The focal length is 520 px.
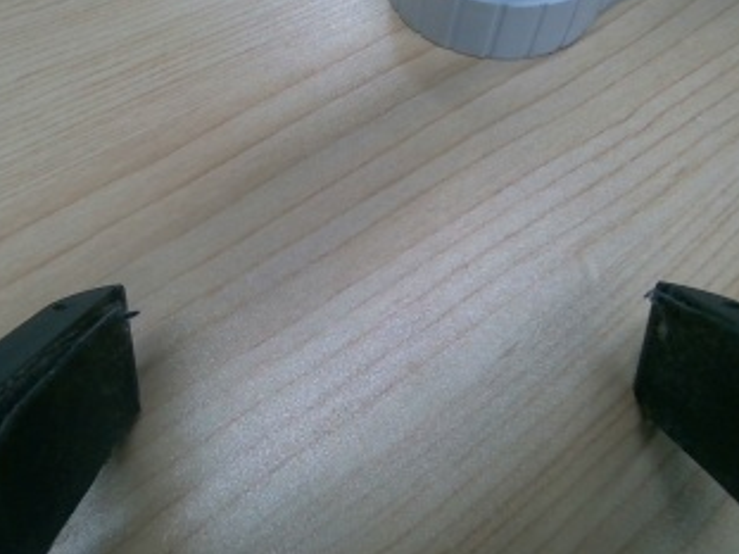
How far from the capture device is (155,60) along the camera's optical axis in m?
0.13

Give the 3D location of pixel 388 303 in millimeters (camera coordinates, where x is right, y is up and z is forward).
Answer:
(4, -5, 104)

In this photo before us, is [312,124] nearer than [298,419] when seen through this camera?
No

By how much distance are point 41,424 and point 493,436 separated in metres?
0.07

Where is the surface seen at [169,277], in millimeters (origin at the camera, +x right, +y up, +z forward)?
(-42, 0, 104)

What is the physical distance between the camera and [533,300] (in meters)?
0.11

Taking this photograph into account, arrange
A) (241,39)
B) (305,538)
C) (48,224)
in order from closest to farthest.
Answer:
(305,538), (48,224), (241,39)

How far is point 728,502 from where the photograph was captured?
9.1 centimetres

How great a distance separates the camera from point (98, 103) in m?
0.12

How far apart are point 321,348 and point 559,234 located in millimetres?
57

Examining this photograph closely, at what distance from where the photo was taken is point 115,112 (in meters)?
0.12

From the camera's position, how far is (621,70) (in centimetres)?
13.7

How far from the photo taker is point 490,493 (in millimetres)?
90

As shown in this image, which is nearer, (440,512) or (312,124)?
(440,512)

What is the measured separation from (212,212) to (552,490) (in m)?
0.09

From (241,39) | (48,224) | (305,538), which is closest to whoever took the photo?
(305,538)

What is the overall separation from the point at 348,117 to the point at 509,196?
0.04 meters

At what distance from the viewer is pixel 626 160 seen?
0.12 m

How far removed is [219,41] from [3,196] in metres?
0.07

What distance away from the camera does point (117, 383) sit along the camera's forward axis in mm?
76

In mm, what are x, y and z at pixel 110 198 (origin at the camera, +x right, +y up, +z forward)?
(-59, 18, 112)

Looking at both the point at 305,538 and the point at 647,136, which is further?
the point at 647,136

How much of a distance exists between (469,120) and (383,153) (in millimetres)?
23
